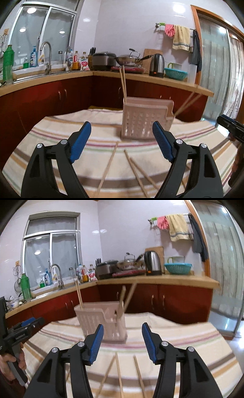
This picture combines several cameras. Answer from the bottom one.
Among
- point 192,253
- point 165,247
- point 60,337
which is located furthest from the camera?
point 165,247

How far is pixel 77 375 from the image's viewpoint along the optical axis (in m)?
0.043

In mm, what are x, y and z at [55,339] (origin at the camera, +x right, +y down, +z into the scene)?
(-336, 185, 353)

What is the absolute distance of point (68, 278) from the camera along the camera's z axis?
136.8 centimetres

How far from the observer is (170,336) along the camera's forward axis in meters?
0.312

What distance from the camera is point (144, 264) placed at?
1019 mm

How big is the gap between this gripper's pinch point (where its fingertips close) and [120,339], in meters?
0.205

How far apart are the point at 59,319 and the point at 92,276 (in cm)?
75.1

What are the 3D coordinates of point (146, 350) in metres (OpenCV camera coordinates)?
(0.078, 0.155, 0.270)

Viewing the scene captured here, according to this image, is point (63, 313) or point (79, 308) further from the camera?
point (63, 313)

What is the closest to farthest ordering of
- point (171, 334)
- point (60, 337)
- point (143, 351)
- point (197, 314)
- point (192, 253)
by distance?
1. point (143, 351)
2. point (171, 334)
3. point (60, 337)
4. point (197, 314)
5. point (192, 253)

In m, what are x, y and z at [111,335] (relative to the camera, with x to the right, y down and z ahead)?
(-0.039, 0.114, 0.310)

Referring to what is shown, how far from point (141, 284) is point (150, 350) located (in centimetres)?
61.5

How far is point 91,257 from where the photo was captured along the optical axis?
4.908ft

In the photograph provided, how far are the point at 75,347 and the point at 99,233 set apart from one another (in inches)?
82.73

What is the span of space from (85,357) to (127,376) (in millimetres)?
199

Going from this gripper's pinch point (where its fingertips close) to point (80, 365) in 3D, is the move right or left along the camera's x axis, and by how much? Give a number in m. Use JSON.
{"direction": "left", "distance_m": 0.032}

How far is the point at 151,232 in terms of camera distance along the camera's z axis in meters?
0.918

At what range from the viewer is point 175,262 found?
73.6cm

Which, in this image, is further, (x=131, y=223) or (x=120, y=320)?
(x=131, y=223)

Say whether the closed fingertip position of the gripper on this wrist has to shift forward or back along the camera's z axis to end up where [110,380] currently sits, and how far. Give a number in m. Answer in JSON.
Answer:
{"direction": "forward", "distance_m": 0.051}

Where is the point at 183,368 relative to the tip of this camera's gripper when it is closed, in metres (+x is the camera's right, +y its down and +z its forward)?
(0.052, 0.022, -0.075)

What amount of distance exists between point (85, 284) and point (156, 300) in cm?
74.4

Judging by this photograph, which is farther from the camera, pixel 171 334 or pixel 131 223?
pixel 131 223

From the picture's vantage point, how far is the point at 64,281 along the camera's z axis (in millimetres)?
1206

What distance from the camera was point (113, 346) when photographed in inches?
12.26

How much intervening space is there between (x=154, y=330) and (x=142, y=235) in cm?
122.7
